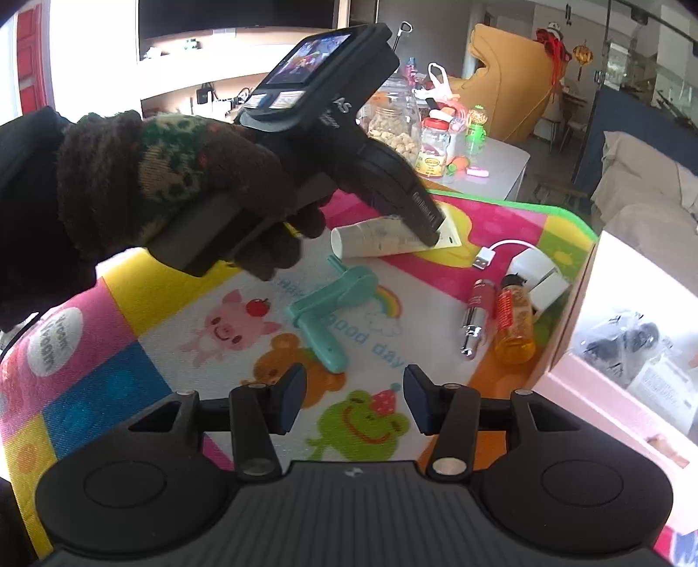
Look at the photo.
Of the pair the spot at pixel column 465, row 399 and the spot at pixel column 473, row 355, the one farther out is the spot at pixel column 473, row 355.
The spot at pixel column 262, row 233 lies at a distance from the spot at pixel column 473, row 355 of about 158 millimeters.
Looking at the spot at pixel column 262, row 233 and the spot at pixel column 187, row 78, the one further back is the spot at pixel column 187, row 78.
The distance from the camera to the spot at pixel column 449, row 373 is 207 millimeters.
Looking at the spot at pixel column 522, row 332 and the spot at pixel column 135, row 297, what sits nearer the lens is the spot at pixel column 522, row 332.
